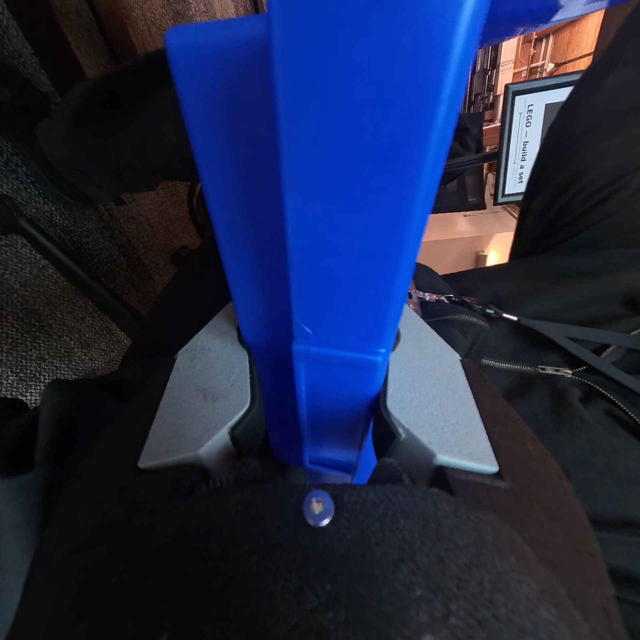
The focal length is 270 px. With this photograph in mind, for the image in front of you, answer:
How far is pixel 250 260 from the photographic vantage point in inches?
2.72

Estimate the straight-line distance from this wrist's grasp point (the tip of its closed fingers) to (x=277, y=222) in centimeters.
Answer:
9.1

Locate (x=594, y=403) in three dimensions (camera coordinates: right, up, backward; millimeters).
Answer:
(233, -71, -228)

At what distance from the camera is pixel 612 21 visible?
7.933ft

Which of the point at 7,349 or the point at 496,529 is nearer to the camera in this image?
the point at 496,529

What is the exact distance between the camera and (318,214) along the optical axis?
5.5 centimetres

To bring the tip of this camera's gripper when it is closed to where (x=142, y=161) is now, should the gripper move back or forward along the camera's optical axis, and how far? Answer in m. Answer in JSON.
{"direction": "forward", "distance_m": 0.238}

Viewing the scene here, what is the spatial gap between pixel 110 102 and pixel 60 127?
122mm

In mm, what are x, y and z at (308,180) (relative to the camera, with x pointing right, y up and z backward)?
(-2, 27, -52)

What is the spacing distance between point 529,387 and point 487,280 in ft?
0.403

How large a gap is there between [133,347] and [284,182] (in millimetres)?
294

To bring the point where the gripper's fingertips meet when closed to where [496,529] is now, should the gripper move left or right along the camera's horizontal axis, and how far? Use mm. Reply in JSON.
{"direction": "right", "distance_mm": 32}

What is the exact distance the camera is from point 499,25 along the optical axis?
10.5 centimetres

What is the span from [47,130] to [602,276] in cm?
74.6

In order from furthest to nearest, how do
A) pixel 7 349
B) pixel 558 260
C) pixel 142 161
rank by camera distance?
pixel 7 349
pixel 142 161
pixel 558 260

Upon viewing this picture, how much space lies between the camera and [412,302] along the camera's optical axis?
11.96 inches

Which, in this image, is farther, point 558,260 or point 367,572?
point 558,260

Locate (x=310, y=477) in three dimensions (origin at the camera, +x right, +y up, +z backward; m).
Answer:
(-0.004, -0.072, -0.122)

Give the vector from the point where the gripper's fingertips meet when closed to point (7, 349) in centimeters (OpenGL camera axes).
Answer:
(-52.8, -6.5, -30.2)

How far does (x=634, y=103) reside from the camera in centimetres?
22.5

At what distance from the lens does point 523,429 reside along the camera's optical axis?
68 mm

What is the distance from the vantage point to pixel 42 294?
498 mm

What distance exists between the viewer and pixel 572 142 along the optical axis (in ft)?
0.836

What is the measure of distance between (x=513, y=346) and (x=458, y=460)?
25.7 cm

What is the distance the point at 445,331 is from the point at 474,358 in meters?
0.037

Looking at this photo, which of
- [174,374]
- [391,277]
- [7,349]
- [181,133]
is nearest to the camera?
[391,277]

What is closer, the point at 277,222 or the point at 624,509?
the point at 277,222
